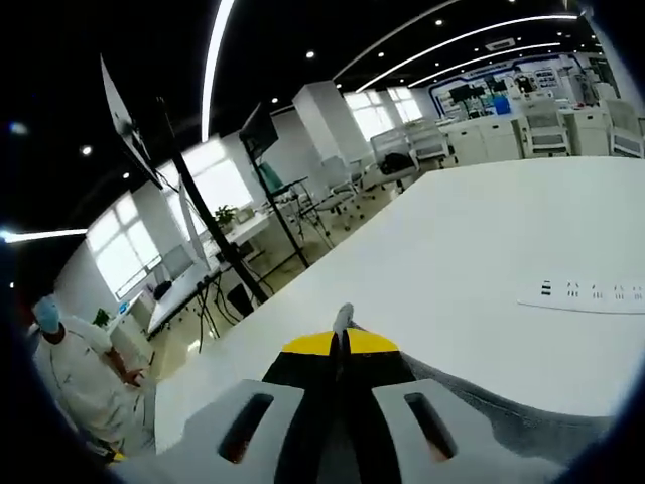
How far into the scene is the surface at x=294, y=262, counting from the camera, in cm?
282.3 cm
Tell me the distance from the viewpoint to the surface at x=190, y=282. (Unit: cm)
46.9 cm
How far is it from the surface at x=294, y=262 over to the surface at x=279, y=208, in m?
1.021 m
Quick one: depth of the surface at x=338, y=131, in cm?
388.4 cm
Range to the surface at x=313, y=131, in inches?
159.9 in
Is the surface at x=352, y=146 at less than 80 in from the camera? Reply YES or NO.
NO
